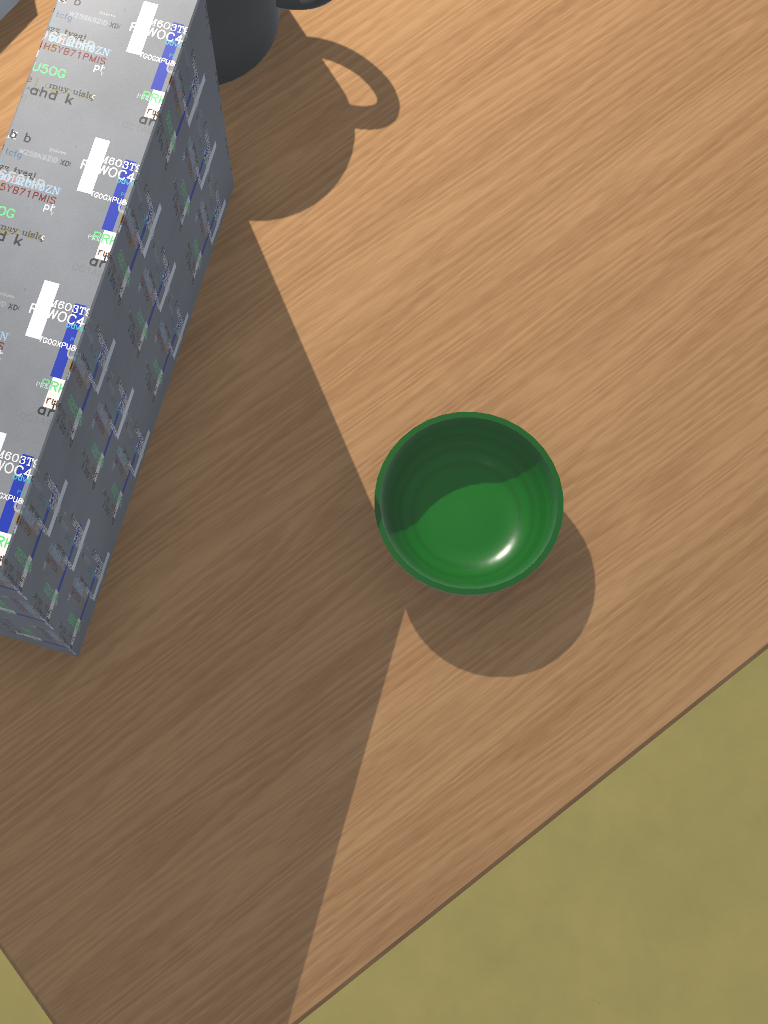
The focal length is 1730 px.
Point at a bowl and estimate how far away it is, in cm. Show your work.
Pixel: (468, 503)
Endpoints: (402, 437), (534, 569)
Apparent size = √((534 - 402)² + (569 - 437)²) = 187 px
Real size ≈ 9.2 cm
Distance = focal length × real size / apparent size = 1730 × 9.2 / 187 = 85.1 cm
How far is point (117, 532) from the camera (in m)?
0.866
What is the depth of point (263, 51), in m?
0.934
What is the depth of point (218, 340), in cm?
89.9
